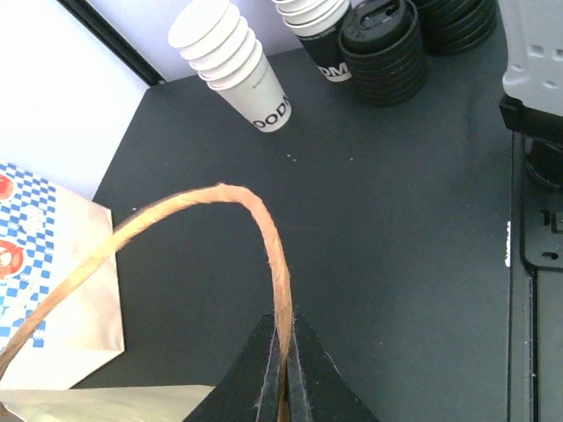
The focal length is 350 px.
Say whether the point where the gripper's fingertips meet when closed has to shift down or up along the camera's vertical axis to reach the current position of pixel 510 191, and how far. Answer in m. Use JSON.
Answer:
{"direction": "up", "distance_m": 0.054}

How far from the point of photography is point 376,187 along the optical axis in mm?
395

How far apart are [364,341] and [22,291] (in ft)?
1.315

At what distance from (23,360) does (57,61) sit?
550 millimetres

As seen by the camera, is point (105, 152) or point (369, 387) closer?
point (369, 387)

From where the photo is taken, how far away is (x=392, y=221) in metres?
0.369

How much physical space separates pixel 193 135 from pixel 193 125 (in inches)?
1.07

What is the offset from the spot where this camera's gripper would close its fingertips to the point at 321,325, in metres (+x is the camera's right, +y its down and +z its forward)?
(0.039, 0.084, 0.261)

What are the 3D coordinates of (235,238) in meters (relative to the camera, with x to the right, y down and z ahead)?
(-0.064, 0.034, 0.464)

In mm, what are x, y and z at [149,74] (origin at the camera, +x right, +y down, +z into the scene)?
(-315, -327, 806)

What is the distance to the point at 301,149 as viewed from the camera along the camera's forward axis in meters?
0.477

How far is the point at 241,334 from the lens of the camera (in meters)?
0.396

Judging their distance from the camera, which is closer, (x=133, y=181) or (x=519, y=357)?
(x=519, y=357)

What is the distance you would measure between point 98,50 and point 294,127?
514 millimetres

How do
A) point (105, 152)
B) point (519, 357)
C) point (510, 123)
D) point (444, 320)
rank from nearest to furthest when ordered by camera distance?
point (510, 123) → point (519, 357) → point (444, 320) → point (105, 152)

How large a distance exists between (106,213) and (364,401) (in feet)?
1.739

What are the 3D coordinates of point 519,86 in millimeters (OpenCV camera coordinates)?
(137, -73, 197)

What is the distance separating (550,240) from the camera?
286 millimetres

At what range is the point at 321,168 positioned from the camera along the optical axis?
17.54 inches

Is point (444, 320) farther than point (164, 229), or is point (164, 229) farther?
point (164, 229)

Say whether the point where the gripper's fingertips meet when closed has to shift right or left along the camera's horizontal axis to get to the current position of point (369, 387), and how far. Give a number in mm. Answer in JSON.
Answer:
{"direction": "right", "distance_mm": 78}

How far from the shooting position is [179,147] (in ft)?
2.044

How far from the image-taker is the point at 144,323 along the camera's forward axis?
0.477 meters

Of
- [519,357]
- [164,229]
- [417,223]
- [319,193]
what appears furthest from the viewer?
[164,229]

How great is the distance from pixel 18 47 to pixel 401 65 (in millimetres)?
650

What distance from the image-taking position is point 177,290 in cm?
47.4

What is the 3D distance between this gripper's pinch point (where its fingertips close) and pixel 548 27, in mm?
168
